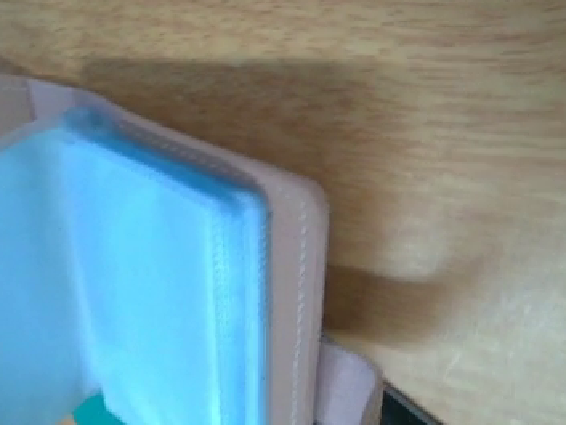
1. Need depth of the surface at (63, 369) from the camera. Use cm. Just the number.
17.2
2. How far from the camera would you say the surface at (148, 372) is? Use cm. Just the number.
16.0
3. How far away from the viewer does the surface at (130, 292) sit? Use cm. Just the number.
15.1
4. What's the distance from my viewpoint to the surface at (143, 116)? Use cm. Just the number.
15.3
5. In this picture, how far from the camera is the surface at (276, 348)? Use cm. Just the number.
12.9
